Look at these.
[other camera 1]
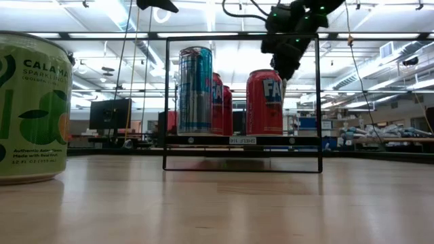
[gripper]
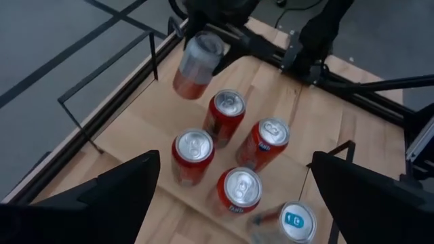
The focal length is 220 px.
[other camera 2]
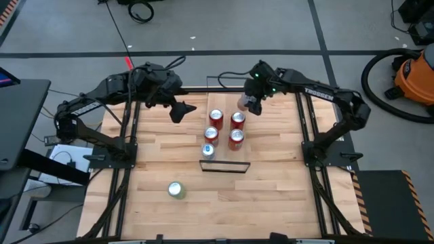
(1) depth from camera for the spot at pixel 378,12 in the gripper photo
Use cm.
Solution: 268
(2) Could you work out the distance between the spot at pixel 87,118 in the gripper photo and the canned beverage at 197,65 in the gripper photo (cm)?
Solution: 28
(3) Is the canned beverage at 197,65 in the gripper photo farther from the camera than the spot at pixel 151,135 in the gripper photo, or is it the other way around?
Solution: spot at pixel 151,135 in the gripper photo
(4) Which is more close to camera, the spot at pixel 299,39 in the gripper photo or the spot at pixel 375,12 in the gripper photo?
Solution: spot at pixel 299,39 in the gripper photo
